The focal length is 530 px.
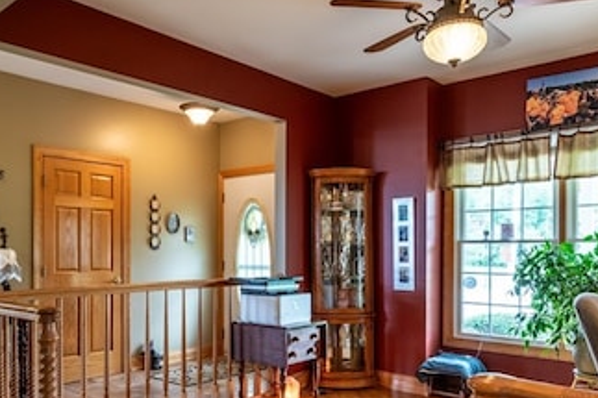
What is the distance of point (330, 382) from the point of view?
175 inches

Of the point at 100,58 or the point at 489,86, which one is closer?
the point at 100,58

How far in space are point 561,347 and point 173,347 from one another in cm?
353

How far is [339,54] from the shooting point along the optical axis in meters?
4.08

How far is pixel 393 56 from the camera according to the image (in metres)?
4.13

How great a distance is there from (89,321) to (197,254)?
1.46 metres

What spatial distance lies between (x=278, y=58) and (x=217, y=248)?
253 centimetres

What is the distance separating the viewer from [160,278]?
527cm

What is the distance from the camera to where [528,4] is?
8.74 ft

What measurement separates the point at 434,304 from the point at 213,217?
261 centimetres

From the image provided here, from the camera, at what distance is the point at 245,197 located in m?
5.90

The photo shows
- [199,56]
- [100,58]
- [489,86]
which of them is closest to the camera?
[100,58]

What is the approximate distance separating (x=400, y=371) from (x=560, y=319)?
1.48 m

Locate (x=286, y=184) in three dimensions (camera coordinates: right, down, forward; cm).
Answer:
(-13, -11, 455)

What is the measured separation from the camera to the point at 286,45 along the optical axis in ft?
12.7

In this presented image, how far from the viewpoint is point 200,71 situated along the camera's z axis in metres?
3.85

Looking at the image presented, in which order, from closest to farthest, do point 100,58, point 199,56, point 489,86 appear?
1. point 100,58
2. point 199,56
3. point 489,86

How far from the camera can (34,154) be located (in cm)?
441

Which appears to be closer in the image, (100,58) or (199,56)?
(100,58)

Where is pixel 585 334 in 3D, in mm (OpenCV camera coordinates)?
(1103, 534, 2127)

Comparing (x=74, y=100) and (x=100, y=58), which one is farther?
(x=74, y=100)

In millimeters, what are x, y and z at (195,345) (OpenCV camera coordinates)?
(-1123, 1577, 5494)

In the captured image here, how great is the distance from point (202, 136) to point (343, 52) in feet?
7.72
